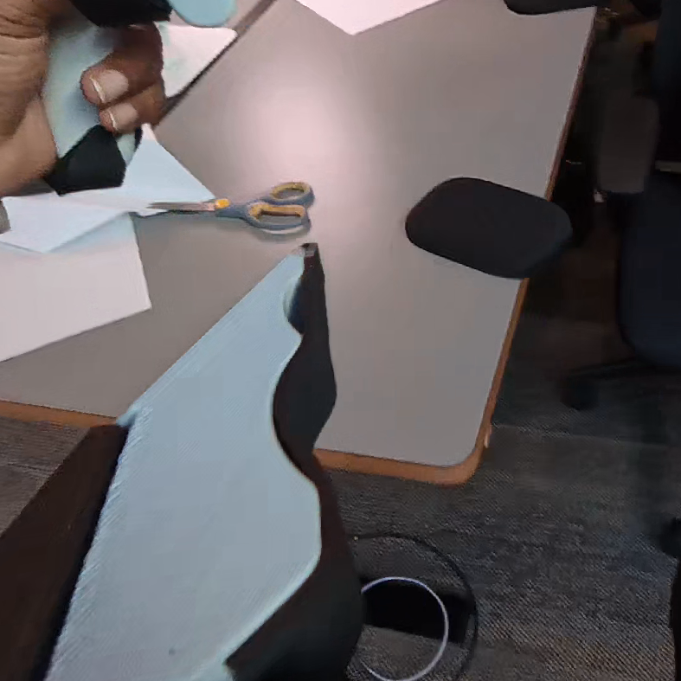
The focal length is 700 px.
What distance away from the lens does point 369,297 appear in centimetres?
76.3

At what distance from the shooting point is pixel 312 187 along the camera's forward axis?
918 millimetres

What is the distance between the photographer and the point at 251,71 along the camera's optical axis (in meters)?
1.160

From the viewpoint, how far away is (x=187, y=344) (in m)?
0.778

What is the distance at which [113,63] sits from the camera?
1.013 ft

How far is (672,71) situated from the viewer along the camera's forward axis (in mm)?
1005

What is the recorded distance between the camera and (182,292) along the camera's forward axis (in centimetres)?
83.4

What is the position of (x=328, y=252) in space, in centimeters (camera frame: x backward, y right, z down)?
(-82.7, 0.1, -10.3)

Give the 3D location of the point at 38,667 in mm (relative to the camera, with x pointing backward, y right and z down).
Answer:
(-72, -25, 29)

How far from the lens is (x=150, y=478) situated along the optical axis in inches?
3.57

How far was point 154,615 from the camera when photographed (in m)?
0.074
